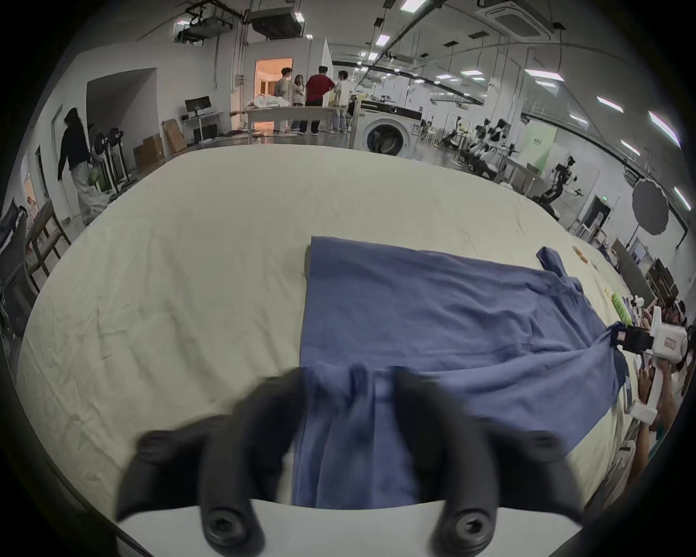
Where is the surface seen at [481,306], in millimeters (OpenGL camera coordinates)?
(160, -34, -215)

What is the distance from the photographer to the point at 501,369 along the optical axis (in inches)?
5.09

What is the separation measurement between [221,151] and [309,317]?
0.837 metres

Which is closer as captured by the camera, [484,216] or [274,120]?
[484,216]

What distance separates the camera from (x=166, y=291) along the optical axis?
0.178m

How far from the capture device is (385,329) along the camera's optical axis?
0.623 ft

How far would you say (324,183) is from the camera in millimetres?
419

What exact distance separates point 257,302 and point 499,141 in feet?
18.149

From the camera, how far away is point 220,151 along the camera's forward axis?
24.06 inches

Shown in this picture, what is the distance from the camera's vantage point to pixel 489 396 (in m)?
0.107

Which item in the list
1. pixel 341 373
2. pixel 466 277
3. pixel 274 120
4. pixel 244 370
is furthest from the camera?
pixel 274 120

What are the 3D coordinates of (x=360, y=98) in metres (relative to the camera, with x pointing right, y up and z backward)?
(0.109, 1.617, -1.378)

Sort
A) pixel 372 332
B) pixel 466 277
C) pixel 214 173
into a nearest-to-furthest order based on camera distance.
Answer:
1. pixel 372 332
2. pixel 466 277
3. pixel 214 173

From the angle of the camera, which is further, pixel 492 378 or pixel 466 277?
pixel 466 277

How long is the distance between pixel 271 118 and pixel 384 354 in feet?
6.714

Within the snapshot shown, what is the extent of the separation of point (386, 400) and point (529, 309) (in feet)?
0.873

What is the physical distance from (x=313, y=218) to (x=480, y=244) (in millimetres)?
312

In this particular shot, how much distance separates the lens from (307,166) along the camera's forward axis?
1.627 ft

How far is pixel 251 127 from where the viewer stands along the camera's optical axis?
1.469m

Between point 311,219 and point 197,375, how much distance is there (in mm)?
260

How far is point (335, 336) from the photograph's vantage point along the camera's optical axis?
17.7 centimetres

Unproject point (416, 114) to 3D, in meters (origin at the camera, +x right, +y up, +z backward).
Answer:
(0.625, 1.517, -1.436)
